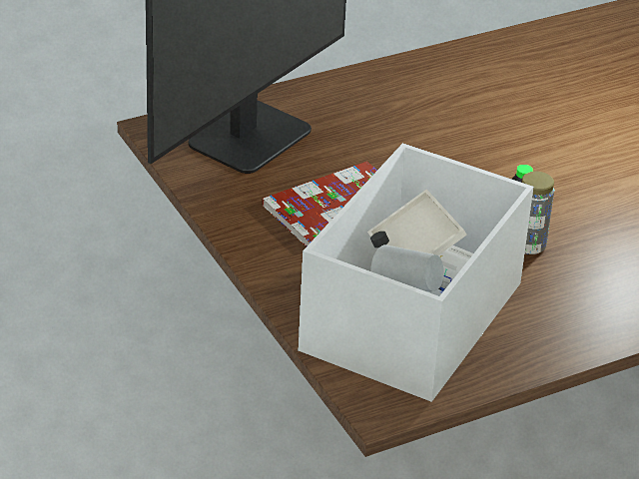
In terms of distance to the camera, between the spot at x=136, y=88 and the jar at pixel x=539, y=211 the larger belongs to the spot at x=136, y=88.
Measured from the camera, the farther of the cup at pixel x=408, y=267 and the monitor at pixel x=228, y=73 is the monitor.
From the viewpoint of this photo, the tray at pixel x=421, y=227 is 3.32 metres away.
The distance from the monitor at pixel x=228, y=73 to the cup at pixel x=408, y=267 is 0.72 metres.
In this image, the depth of the spot at x=370, y=154 is roughly 3.82 metres.
The depth at the spot at x=237, y=232 is 3.59 metres.
